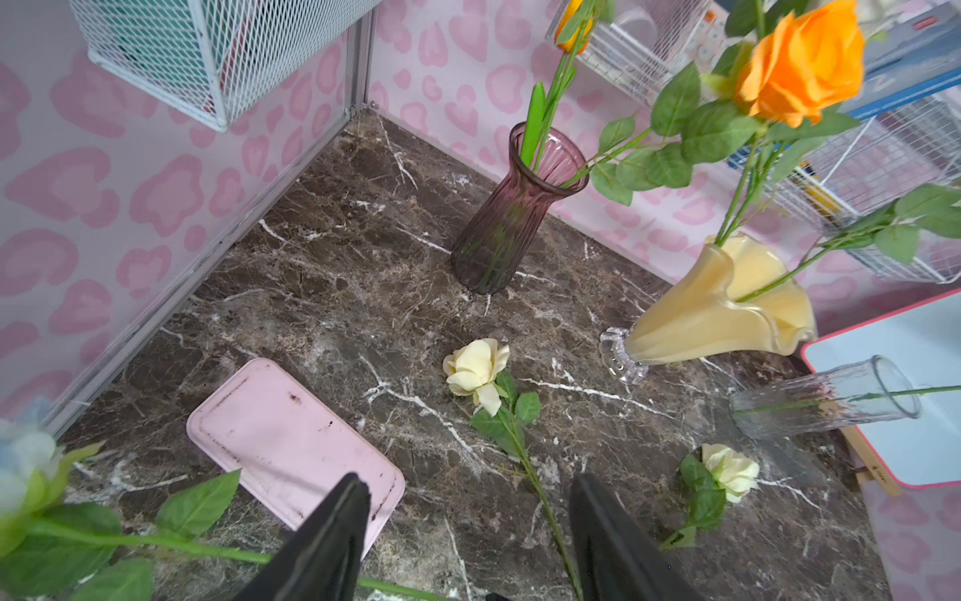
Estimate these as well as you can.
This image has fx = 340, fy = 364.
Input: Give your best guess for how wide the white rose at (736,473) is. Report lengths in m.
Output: 0.05 metres
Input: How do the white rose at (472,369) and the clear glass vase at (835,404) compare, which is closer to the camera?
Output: the white rose
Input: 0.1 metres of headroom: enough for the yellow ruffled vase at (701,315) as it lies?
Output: no
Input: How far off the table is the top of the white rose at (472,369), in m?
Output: 0.06 metres
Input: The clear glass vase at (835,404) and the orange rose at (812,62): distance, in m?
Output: 0.50 metres
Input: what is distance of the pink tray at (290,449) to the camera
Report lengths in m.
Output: 0.32 metres
